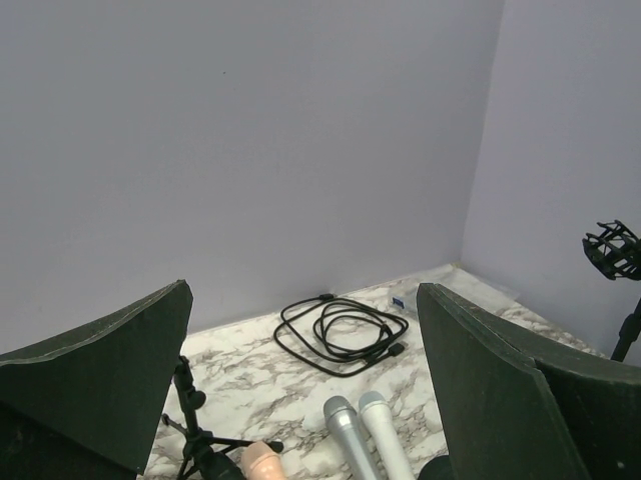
Is the spot at pixel (576, 286) less than 200cm out from the lens? -> yes
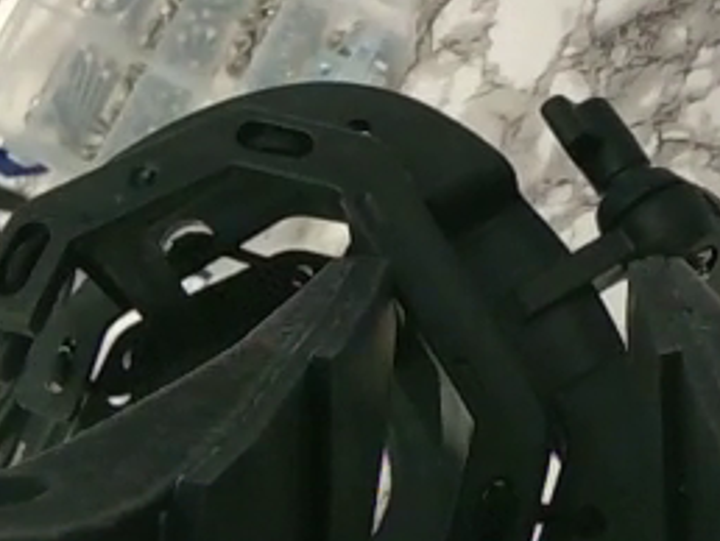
Is the spot at pixel (484, 383) less than 30cm out from the lens? -> yes
